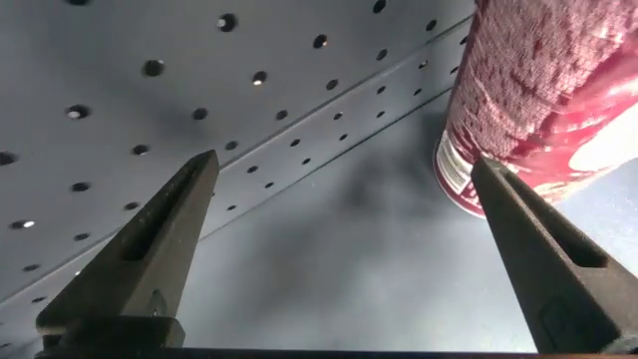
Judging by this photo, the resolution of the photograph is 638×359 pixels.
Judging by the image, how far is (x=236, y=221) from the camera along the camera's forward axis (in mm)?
195

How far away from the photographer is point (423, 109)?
203 mm

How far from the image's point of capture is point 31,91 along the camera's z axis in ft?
0.285

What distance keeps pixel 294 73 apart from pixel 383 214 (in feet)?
0.310

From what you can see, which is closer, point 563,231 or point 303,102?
point 563,231

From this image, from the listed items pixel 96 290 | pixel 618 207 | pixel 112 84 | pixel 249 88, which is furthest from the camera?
pixel 618 207

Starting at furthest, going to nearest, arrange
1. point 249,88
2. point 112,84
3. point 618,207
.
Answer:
point 618,207
point 249,88
point 112,84

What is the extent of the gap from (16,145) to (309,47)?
9.9 cm

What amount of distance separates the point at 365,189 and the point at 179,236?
118 millimetres

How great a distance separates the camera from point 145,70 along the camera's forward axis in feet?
0.321

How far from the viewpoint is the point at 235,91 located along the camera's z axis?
122 millimetres

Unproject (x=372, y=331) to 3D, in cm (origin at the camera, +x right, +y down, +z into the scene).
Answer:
(2.7, 7.5, 16.3)

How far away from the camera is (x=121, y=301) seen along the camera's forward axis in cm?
6.9

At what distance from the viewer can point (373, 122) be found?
190 mm

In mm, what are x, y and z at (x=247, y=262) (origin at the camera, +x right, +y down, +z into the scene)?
(-41, 46, 186)

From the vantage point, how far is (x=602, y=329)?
68mm

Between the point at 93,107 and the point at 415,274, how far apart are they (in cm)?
15.7

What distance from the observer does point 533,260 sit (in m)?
0.090

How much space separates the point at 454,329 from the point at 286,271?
90mm

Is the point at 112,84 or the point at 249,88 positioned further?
the point at 249,88

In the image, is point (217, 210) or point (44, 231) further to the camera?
point (217, 210)

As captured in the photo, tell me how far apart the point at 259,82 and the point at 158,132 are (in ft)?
0.137

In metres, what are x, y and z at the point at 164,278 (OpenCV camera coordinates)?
(-0.041, 0.026, 0.086)
